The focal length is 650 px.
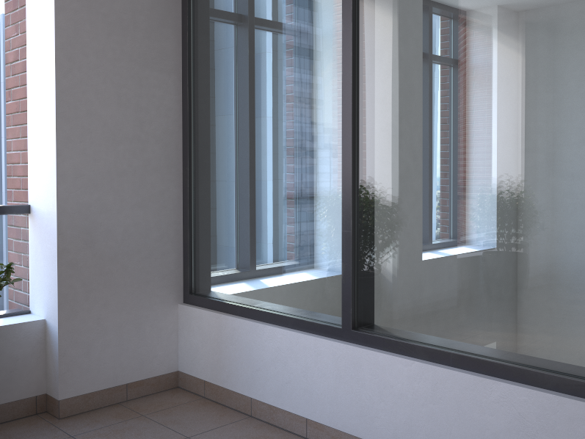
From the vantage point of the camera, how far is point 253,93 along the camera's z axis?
3.41 m

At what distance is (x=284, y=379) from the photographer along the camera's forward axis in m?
3.25

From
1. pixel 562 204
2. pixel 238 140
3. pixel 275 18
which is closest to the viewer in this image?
pixel 562 204

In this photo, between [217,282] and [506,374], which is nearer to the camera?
[506,374]

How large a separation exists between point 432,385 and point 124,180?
77.2 inches

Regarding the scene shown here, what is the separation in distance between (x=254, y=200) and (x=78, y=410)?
1.45 m

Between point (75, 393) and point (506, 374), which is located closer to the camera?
point (506, 374)

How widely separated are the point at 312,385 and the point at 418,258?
2.78ft

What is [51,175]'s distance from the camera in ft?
10.9

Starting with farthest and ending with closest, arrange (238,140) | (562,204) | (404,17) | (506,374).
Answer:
(238,140) > (404,17) > (506,374) > (562,204)

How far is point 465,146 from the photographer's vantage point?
2555mm

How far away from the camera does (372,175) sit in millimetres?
2882

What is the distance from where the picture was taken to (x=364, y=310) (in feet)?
9.68

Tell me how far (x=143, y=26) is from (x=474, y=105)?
1.99 metres

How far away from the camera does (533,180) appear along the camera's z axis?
2371 millimetres

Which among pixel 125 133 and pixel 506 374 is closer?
pixel 506 374

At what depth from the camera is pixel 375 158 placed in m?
2.86

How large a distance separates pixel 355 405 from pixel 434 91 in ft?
4.62

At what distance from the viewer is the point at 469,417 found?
99.9 inches

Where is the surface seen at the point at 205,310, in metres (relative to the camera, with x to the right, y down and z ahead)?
(-0.49, 0.52, 3.69)

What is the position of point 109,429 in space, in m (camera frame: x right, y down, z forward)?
(-0.91, 1.04, 3.24)

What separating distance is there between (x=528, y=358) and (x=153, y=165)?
2246mm

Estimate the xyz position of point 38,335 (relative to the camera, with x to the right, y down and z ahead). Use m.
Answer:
(-1.34, 0.61, 3.42)
